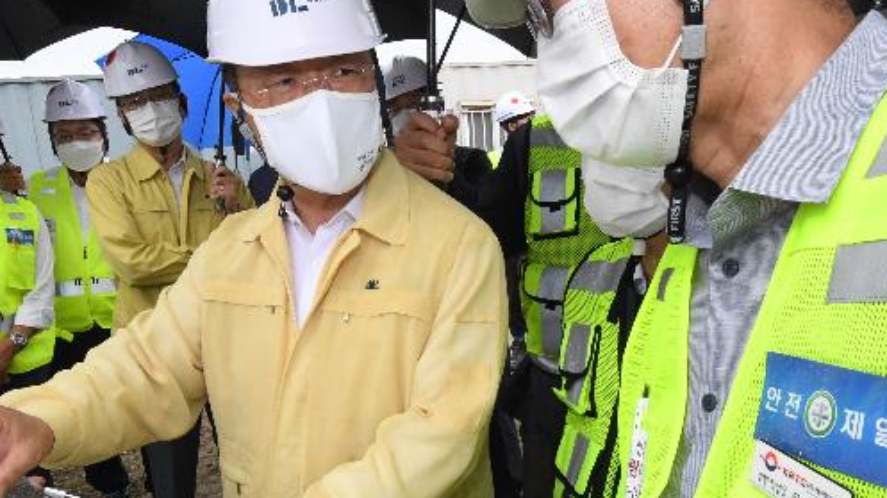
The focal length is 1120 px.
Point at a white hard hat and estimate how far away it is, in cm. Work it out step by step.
Pixel: (288, 4)
Opposite edges: (209, 4), (370, 4)
Apparent span = 370 - 209 = 161 px
Real span ≈ 21.0 cm
Depth = focal length · real span / apparent span = 1120 · 21.0 / 161 = 146.1 cm
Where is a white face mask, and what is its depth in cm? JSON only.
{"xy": [609, 83], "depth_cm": 94.1}
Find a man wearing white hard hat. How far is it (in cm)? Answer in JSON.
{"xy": [322, 348], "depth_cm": 137.9}
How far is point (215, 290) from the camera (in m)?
1.439
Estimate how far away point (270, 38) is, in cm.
144.8
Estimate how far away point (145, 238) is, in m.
2.837
